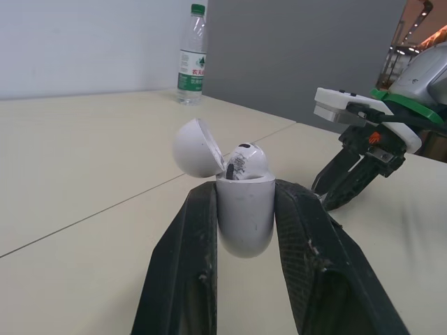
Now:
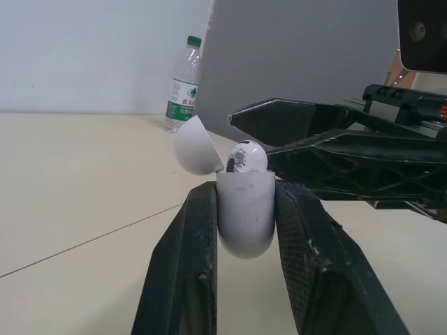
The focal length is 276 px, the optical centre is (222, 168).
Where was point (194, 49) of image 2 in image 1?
[199, 18]
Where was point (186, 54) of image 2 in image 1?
[191, 23]
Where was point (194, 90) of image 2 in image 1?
[202, 59]
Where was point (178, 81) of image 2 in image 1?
[186, 51]
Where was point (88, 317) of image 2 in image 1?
[137, 257]
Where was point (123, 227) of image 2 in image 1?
[154, 187]
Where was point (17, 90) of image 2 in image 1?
[35, 75]
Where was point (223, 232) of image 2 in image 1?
on the gripper
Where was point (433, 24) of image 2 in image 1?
out of view
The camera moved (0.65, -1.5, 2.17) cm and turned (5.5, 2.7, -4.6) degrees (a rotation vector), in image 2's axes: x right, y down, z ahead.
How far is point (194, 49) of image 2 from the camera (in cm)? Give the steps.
Match in image 1: (199, 18)
Lens distortion: small
With the camera's turn undone = (199, 18) rotated by (-5.5, -2.7, 4.6) degrees = (198, 48)
Shift in x = 198 - 194 = 4 px, too small to triangulate
Depth by eye ≈ 62.3 cm
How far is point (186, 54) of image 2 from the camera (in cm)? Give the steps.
Match in image 1: (191, 23)
Lens distortion: small
With the camera's turn undone = (191, 23) rotated by (-5.5, -2.7, 4.6) degrees = (190, 52)
Shift in x = 190 - 186 = 4 px, too small to triangulate
Depth by eye ≈ 62.5 cm
